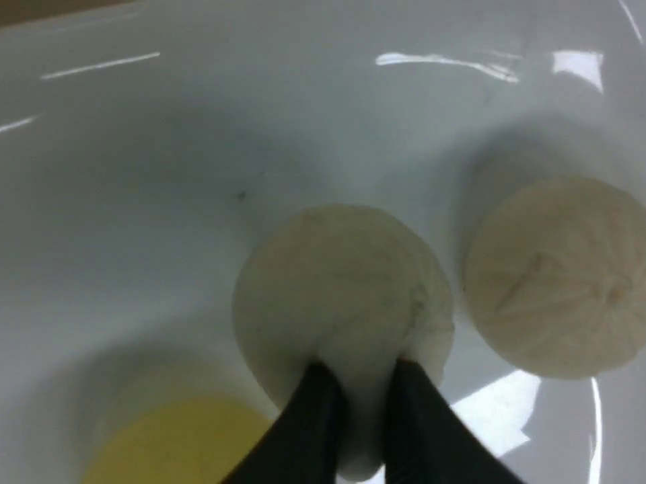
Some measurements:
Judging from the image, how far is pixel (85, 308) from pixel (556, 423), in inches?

Approximately 5.6 in

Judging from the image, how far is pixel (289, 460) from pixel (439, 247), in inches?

Approximately 4.0 in

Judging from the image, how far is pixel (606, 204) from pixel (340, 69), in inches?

Approximately 2.9 in

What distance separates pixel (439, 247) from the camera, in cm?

Approximately 17.2 cm

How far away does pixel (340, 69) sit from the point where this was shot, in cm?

Approximately 15.7 cm

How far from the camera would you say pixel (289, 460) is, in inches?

Approximately 3.2 in

